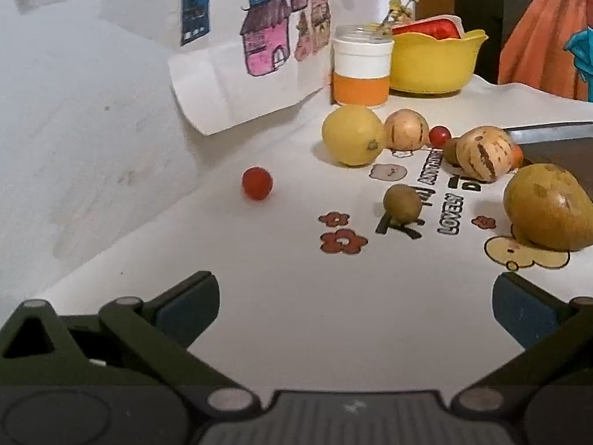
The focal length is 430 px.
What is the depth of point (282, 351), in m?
0.185
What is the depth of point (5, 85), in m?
0.161
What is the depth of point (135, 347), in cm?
7.2
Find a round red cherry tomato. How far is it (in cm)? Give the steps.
Pixel: (256, 183)
Edge pixels: (257, 166), (257, 201)
Size in the image = 201 - 166 = 35 px
Actual size ≈ 2.7 cm
Distance from the camera = focal length * actual size / size in the image = 430 * 2.7 / 35 = 33.2 cm
